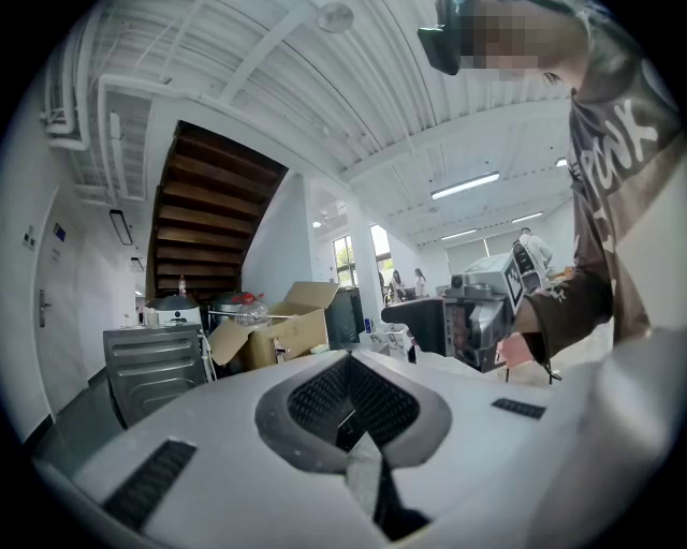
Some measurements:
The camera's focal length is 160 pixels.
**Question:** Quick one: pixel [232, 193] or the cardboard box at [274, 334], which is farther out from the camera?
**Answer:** pixel [232, 193]

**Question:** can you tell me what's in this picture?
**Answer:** it's a fisheye view of a white indoor room with a wooden staircase, an open cardboard box, a person in a dark patterned top holding a device on the right, and a few people in the background.

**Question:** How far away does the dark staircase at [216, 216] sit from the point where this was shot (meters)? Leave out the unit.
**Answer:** 1.61

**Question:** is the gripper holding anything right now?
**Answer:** no, there doesn't seem to be anything in its grip.

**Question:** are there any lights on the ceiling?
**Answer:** yes, a few long ones

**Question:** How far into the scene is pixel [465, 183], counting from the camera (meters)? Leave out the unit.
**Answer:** 1.98

